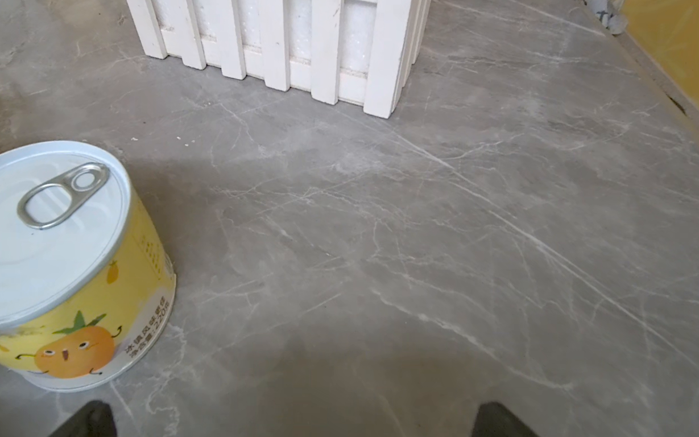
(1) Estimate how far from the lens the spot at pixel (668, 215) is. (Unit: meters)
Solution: Its depth is about 0.245 meters.
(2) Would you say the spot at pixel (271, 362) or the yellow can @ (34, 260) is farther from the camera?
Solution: The spot at pixel (271, 362), it's more distant.
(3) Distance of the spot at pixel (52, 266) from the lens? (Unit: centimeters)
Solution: The spot at pixel (52, 266) sits about 11.6 centimeters away.
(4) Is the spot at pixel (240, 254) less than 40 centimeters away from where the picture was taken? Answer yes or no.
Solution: Yes.
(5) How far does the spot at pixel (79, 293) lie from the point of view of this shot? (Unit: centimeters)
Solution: Around 11.5 centimeters.
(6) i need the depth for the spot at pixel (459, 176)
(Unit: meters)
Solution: 0.246 meters from the camera.
